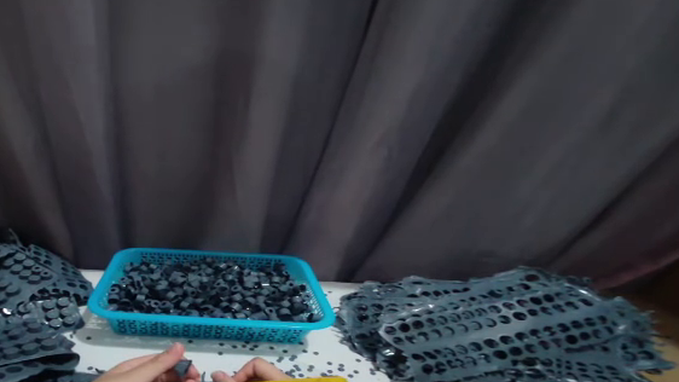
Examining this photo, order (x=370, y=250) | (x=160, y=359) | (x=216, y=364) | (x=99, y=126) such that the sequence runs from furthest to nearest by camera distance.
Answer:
(x=370, y=250)
(x=99, y=126)
(x=216, y=364)
(x=160, y=359)

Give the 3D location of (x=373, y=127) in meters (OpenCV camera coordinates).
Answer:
(0.028, -0.086, 0.503)

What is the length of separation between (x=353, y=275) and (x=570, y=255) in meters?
0.306

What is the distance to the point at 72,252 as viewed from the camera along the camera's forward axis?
0.483m

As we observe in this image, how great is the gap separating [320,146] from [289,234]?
0.160 meters

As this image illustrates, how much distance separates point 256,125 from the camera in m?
0.474

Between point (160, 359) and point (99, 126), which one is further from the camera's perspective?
point (99, 126)

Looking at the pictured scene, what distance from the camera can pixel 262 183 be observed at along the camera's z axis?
0.514m

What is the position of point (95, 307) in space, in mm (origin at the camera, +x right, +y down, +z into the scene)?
(-252, 156, 336)

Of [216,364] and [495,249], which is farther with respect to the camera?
[495,249]

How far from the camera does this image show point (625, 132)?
62.6 centimetres

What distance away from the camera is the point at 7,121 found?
39.6 centimetres

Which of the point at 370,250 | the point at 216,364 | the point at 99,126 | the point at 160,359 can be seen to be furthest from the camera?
the point at 370,250

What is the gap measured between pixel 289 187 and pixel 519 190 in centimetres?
29.9

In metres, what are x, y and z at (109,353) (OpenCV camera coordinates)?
(-0.237, 0.228, 0.328)

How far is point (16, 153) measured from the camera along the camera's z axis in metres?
0.413

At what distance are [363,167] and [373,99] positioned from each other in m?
0.095

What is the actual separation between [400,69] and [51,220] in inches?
18.96

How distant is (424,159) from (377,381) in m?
0.359

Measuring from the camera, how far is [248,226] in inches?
20.69

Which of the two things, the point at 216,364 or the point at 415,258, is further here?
the point at 415,258

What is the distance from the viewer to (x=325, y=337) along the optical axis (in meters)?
0.459

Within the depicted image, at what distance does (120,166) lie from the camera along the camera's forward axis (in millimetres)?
473
